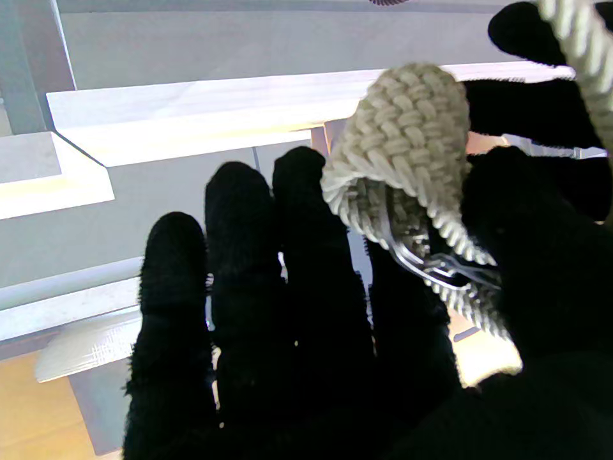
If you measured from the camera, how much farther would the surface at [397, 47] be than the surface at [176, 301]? 30.5 cm
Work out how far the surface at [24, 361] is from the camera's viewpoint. 32.4 cm
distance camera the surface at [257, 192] 9.4 cm
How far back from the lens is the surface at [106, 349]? 34.3 cm
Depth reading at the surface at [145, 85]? 34.0 cm
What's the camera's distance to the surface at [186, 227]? 11.0 cm
